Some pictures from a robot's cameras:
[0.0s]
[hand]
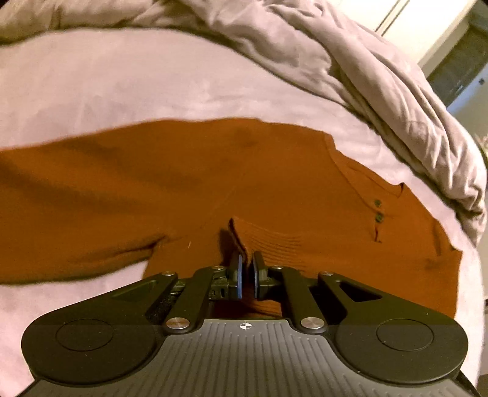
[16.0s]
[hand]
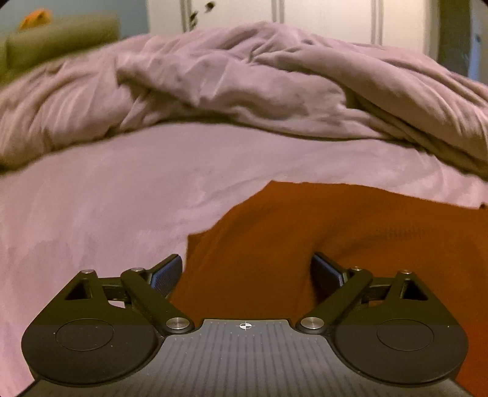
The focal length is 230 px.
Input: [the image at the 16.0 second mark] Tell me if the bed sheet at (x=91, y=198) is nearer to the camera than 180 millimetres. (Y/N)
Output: N
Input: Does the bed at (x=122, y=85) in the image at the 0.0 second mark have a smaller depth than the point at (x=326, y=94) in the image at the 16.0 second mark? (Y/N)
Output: Y
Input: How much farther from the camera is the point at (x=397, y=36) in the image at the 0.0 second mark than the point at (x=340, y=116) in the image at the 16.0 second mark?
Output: 871 millimetres
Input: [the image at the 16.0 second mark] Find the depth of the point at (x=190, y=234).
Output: Roughly 184 millimetres
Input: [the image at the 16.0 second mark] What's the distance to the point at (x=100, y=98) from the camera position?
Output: Roughly 373 millimetres
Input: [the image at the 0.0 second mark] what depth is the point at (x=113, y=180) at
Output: Roughly 173 millimetres
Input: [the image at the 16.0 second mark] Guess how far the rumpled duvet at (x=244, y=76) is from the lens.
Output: Roughly 361 millimetres
